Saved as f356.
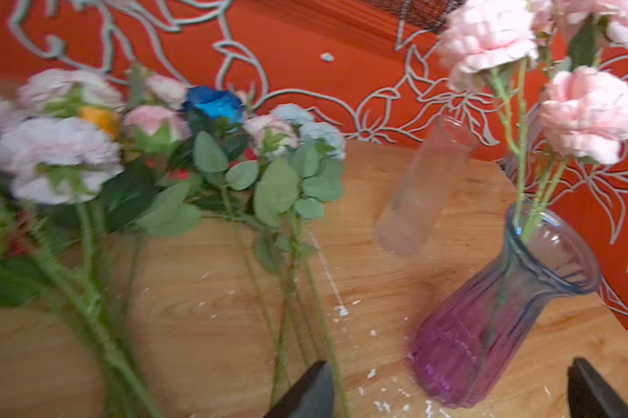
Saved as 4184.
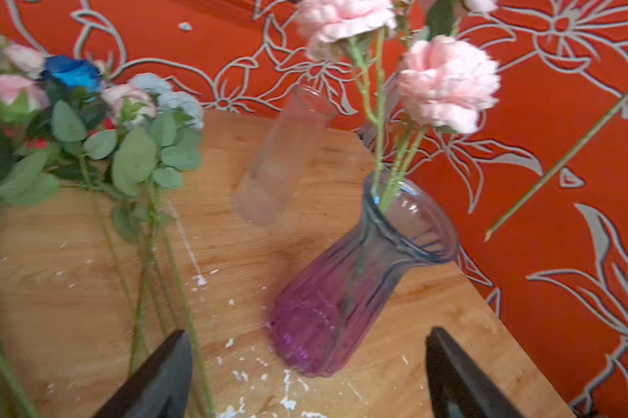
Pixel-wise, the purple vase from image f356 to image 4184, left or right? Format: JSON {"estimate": "left"}
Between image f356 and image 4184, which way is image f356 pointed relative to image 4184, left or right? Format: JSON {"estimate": "left"}
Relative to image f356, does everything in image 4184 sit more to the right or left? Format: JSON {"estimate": "left"}
